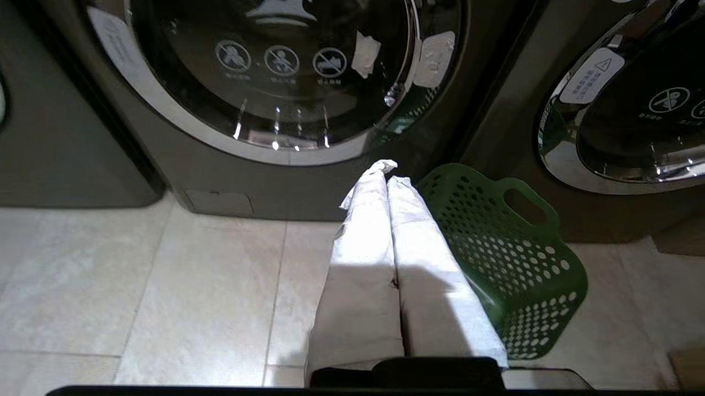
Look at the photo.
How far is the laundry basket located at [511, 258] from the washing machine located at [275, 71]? Somewhere around 66.5 centimeters.
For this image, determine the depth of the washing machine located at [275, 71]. 59.1 centimeters from the camera.
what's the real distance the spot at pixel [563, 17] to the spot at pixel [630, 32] That's roughly 9.0 centimeters.
